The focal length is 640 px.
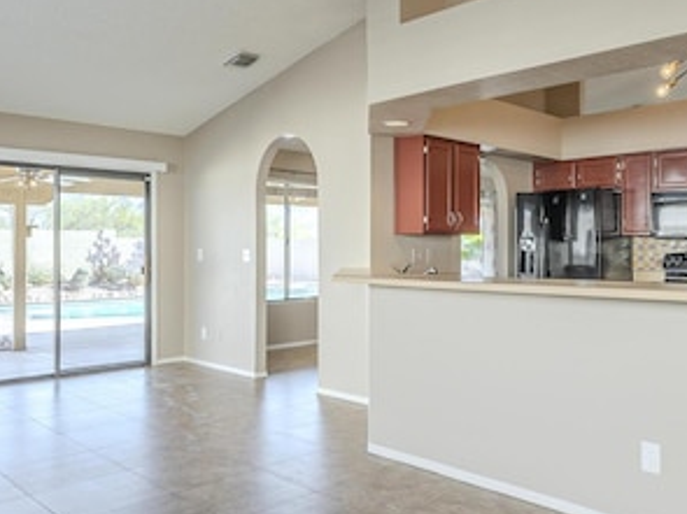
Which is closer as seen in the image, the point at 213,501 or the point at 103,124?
the point at 213,501

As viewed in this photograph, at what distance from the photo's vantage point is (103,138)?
674 cm

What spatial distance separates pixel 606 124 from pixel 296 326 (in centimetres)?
457

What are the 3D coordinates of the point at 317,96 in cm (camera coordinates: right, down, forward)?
(-21, -142, 567)

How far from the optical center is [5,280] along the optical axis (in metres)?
6.35

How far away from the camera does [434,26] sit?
3.60m

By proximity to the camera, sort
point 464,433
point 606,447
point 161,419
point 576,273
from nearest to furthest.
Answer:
point 606,447
point 464,433
point 161,419
point 576,273

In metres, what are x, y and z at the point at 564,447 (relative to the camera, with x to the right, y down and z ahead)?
(1.09, 0.93, 3.10)

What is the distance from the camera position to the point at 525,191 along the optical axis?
6376 millimetres

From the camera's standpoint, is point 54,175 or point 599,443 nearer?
point 599,443

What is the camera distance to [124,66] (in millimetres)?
5440

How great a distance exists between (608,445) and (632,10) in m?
1.98

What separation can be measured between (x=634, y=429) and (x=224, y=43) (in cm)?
413

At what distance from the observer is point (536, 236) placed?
625cm

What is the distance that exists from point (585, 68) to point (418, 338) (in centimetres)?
177

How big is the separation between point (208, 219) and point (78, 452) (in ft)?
10.6

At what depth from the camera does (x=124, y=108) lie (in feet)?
20.8

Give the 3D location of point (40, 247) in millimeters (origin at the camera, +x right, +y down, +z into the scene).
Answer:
(-2916, -100, 6466)

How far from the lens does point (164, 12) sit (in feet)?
15.2

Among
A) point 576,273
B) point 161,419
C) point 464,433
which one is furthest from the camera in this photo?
point 576,273

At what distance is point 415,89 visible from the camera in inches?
145

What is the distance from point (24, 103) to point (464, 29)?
14.2 ft
